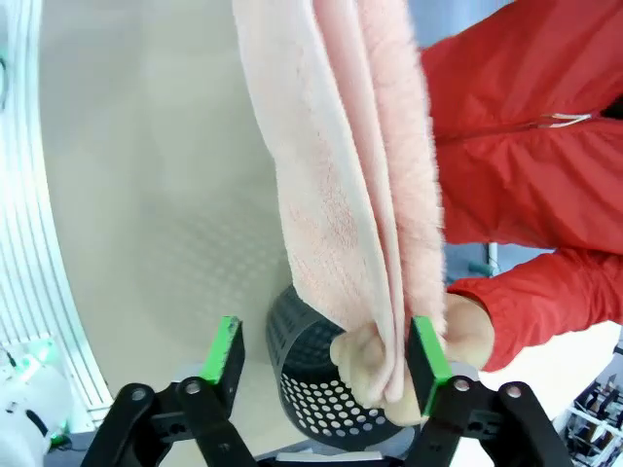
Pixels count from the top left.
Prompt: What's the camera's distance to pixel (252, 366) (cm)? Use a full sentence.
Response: Looking through the camera, pixel (252, 366) is about 59.3 cm away.

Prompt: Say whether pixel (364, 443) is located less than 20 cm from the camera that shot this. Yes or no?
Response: No

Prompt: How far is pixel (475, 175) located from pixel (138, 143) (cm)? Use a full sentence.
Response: As the crow flies, pixel (475, 175) to pixel (138, 143) is 51.1 cm.

